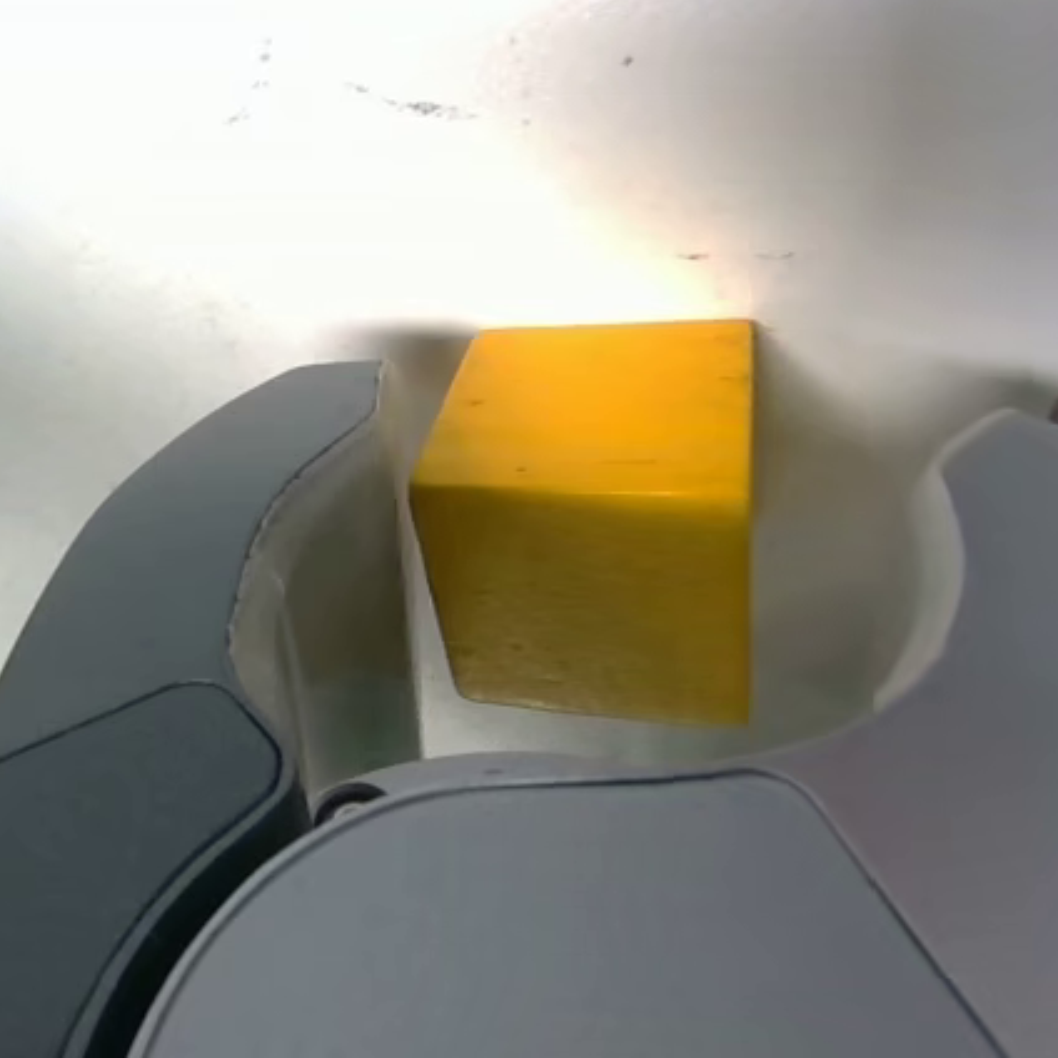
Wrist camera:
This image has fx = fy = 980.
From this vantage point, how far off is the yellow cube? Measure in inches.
Approx. 4.4 inches.
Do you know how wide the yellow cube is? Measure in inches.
Approx. 1.5 inches.
